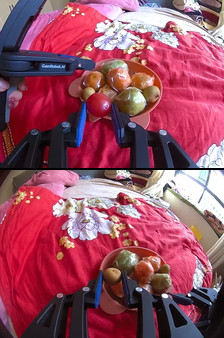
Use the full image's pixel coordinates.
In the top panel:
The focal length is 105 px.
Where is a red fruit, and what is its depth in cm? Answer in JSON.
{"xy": [99, 106], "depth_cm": 11.3}
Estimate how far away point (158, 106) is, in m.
0.141
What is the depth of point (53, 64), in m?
0.101
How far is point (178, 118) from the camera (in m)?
0.111
